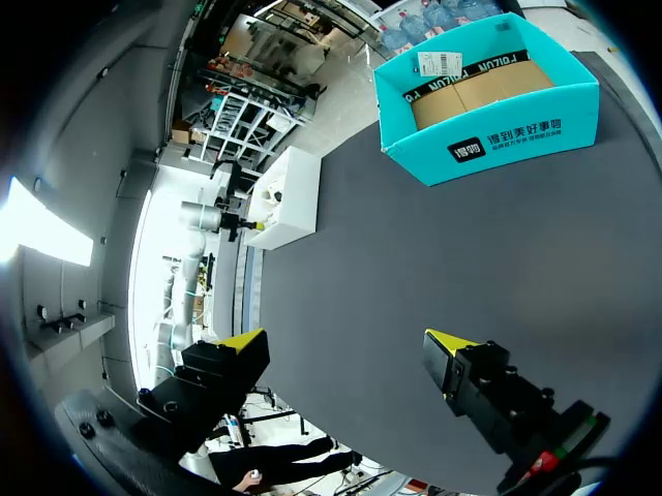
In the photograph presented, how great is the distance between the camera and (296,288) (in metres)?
0.763

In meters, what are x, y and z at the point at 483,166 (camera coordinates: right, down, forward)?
(0.254, -0.162, 0.320)

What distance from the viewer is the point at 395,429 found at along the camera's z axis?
1.211 ft

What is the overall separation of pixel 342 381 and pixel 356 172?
60.1 centimetres

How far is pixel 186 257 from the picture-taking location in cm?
72.0

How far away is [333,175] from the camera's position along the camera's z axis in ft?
2.302

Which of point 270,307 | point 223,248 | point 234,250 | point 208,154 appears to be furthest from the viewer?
point 208,154

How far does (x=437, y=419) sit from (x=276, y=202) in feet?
3.120

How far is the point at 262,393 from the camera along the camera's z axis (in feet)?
5.708

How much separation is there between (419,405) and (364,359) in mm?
179

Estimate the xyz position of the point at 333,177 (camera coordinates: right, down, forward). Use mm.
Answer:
(-43, -260, 699)

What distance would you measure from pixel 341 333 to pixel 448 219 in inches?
15.28

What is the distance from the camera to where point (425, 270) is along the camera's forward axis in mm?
408

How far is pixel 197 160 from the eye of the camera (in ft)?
12.299

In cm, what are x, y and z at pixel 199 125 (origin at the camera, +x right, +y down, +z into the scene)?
(-260.4, -228.1, 267.0)

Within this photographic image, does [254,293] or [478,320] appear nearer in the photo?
[478,320]

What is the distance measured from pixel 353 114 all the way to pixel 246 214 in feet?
5.443

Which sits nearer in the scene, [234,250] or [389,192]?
[389,192]

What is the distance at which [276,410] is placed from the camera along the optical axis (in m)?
1.889

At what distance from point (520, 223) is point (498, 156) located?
12.3 cm

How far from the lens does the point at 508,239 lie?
0.291 m

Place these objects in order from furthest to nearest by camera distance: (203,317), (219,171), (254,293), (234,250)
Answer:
1. (203,317)
2. (219,171)
3. (234,250)
4. (254,293)

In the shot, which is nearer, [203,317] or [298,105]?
[298,105]
